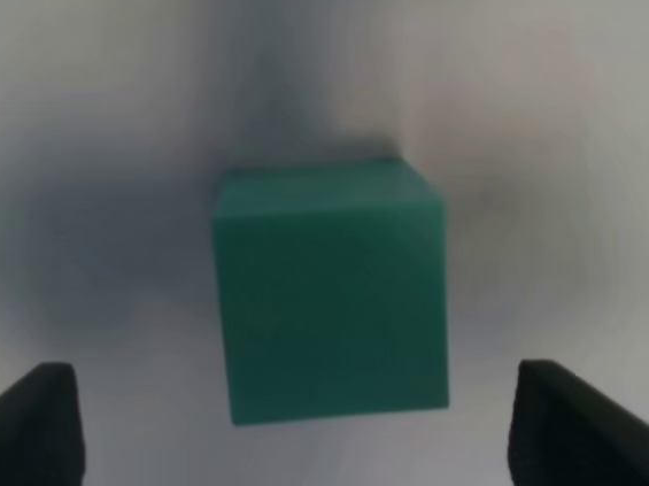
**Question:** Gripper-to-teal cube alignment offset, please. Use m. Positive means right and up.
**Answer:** (0.004, 0.024)

